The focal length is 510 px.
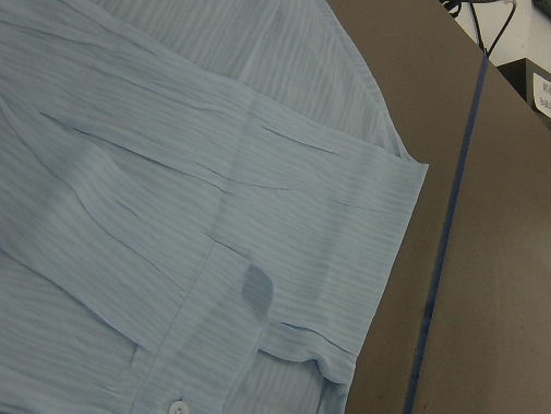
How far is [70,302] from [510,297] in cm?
42.3

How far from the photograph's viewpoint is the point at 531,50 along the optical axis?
0.796 metres

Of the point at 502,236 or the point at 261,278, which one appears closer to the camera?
the point at 261,278

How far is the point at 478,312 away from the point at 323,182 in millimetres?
222

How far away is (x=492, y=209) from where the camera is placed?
0.497m

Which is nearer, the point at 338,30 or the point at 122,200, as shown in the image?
the point at 122,200

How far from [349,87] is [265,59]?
7.8 centimetres

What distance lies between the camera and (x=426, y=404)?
0.407 m

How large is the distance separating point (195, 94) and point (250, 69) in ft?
0.153

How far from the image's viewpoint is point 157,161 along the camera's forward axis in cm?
28.2

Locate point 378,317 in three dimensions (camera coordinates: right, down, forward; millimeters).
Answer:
(78, 83, 382)

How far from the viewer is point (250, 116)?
0.323m

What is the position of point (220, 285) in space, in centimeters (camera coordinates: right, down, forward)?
(-3.2, 4.6, 29.7)

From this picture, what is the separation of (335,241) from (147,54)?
172 mm

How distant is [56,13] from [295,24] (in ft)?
0.526

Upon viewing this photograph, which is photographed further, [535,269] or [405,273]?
[535,269]

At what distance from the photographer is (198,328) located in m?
0.286

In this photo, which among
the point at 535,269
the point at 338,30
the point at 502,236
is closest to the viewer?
the point at 338,30

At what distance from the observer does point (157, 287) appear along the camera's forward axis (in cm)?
27.4

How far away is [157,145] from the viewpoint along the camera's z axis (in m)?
0.283

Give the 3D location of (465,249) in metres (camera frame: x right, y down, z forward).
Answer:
(0.175, 0.039, 0.463)

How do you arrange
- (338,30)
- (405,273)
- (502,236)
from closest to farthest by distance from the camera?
(338,30) → (405,273) → (502,236)

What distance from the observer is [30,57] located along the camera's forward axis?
246 mm
